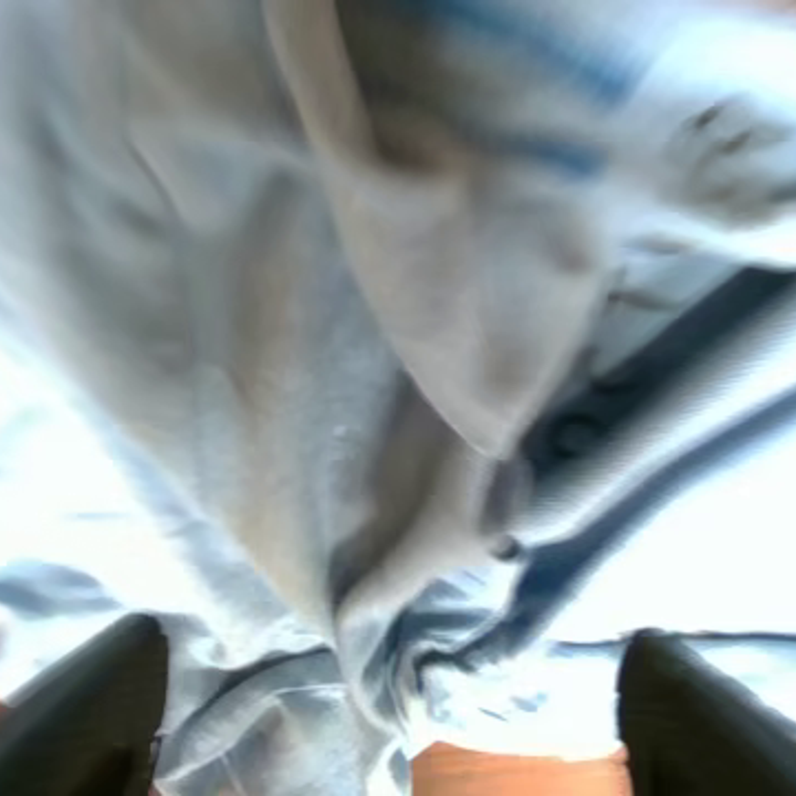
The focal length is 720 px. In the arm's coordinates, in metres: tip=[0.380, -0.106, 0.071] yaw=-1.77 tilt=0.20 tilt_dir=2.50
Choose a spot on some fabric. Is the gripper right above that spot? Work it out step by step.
Fabric: pixel (158, 273)
Going straight down, the gripper lands at: (424, 359)
Error right in the image: about -0.055 m
Error up in the image: about 0.018 m
Image right, in the arm's axes = (cos(yaw), sin(yaw)) = (cos(-1.77), sin(-1.77)) = (-0.198, -0.980)
Image up, in the arm's axes = (-sin(yaw), cos(yaw)) = (0.980, -0.198)
Move = error right * image right + error up * image up = -0.055 * (-0.198, -0.980) + 0.018 * (0.980, -0.198) = (0.029, 0.050) m
New position = tip + move = (0.380, -0.106) + (0.029, 0.050) = (0.409, -0.056) m
Distance to move = sqrt(0.029^2 + 0.050^2) = 0.058 m
Lined up (within 0.02 m)? 0.058 >= 0.02, so no
